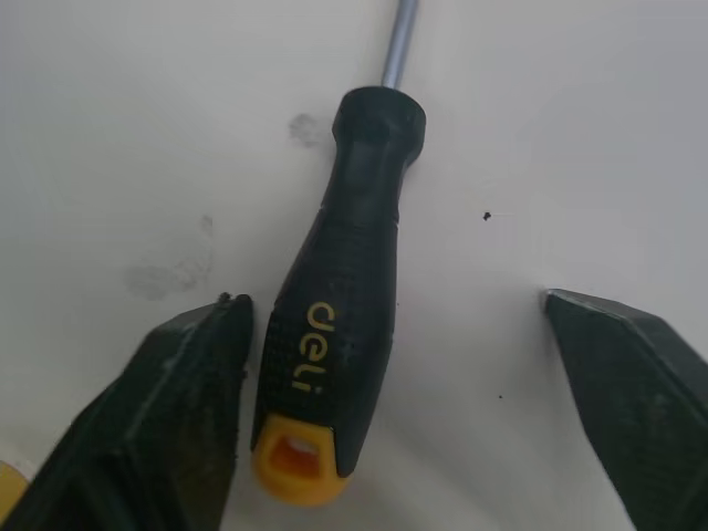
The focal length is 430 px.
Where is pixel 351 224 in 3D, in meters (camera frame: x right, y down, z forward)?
(0.000, -0.009, 0.092)

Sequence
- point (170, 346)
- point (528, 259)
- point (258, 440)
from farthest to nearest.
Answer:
1. point (528, 259)
2. point (258, 440)
3. point (170, 346)

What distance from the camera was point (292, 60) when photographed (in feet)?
0.38

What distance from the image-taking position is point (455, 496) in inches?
3.88

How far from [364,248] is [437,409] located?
43 mm

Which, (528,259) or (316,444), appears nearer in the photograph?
(316,444)

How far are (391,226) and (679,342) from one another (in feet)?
0.18

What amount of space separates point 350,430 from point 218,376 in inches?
1.12

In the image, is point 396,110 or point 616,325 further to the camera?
point 396,110

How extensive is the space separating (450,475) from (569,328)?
4.3cm

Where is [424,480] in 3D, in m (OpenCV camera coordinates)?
(0.017, 0.050, 0.100)

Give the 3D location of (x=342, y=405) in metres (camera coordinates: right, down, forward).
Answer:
(-0.002, 0.027, 0.084)

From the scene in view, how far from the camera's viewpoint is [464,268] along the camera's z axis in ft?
0.35

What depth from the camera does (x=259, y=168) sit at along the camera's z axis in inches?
4.42

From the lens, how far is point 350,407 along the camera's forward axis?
85 millimetres

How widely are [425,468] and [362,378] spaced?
32 millimetres

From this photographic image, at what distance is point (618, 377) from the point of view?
7.1cm

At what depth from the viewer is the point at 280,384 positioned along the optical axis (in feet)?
0.28

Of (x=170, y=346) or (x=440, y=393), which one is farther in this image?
(x=440, y=393)

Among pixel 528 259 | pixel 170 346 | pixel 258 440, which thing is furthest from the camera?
pixel 528 259

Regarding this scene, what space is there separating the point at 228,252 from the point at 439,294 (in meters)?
0.05

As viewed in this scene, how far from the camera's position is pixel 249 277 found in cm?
10.8

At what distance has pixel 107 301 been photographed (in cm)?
11.0
